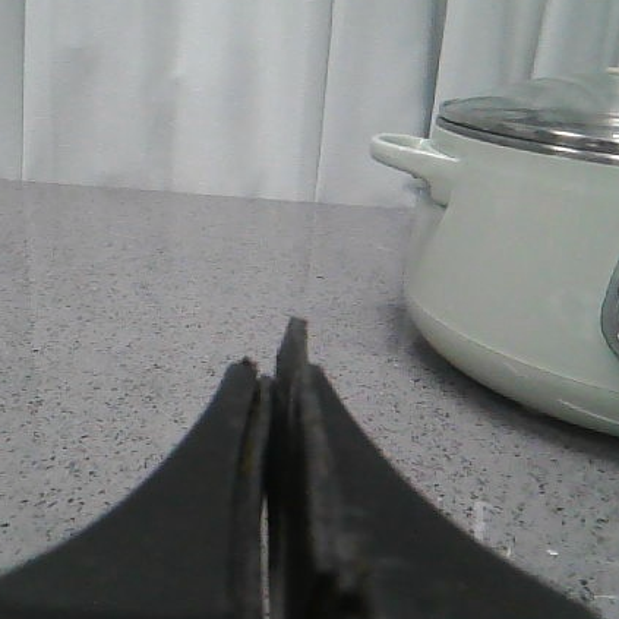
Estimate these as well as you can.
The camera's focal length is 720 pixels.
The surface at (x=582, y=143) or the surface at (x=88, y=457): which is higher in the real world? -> the surface at (x=582, y=143)
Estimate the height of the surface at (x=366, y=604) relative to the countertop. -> 12.8 cm
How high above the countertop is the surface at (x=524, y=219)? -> 10.0 cm
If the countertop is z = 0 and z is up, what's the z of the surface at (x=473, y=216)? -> 9.5 cm
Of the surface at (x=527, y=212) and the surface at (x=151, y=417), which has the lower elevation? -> the surface at (x=151, y=417)
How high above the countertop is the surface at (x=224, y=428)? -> 12.0 cm
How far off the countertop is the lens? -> 17.1 cm
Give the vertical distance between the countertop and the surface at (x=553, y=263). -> 8.4 cm
